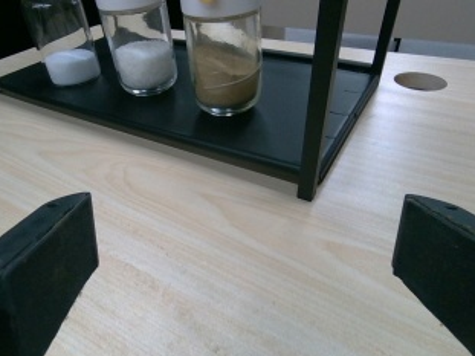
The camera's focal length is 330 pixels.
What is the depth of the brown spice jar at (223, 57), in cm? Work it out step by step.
Actual span ≈ 5.8 cm
Edge pixels: (188, 58), (262, 56)
Apparent span = √((262 - 188)² + (58 - 56)²) = 74 px
Distance from the camera = focal length × actual span / apparent span = 330 × 5.8 / 74 = 25.9 cm
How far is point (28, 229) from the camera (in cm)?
6.5
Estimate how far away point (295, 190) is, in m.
0.226
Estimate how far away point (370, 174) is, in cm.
23.3
